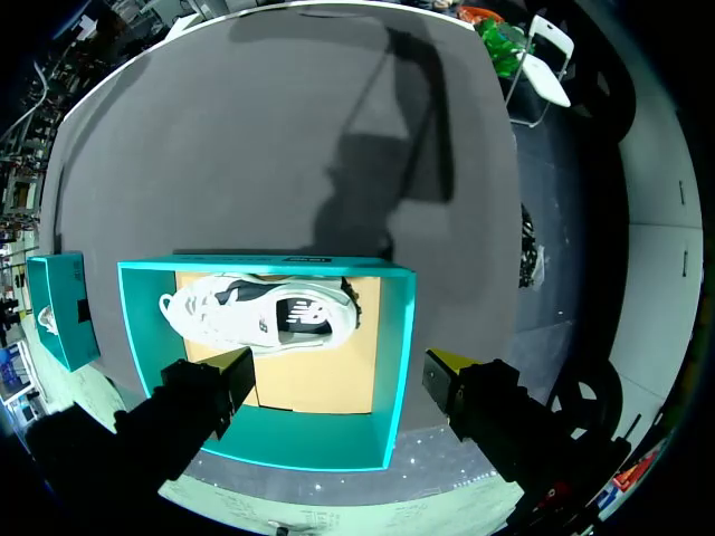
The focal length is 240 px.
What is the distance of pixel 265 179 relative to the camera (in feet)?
1.10

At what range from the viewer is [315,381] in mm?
368

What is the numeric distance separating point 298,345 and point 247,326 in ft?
0.21

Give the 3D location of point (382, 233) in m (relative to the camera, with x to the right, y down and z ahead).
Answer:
(0.052, -0.049, 0.354)

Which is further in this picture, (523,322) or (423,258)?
(523,322)

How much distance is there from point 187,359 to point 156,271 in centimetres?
18.2

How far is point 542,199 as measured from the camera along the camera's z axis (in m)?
1.11

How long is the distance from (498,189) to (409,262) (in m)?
0.23

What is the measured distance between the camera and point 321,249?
35.2cm

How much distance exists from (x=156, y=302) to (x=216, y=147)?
278mm

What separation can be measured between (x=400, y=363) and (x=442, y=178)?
29.2cm

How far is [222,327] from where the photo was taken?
0.864 feet

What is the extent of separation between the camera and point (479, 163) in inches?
13.70

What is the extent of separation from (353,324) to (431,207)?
0.22 m

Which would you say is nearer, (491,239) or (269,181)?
(269,181)

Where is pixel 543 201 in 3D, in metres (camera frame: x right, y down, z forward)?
(1.282, -0.424, 1.114)

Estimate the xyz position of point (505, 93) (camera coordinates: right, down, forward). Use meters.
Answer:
(0.941, -1.035, 0.883)

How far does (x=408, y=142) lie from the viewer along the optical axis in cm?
34.0

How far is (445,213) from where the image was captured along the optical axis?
13.97 inches

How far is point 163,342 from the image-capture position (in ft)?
0.96

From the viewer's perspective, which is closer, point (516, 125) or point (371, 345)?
point (371, 345)
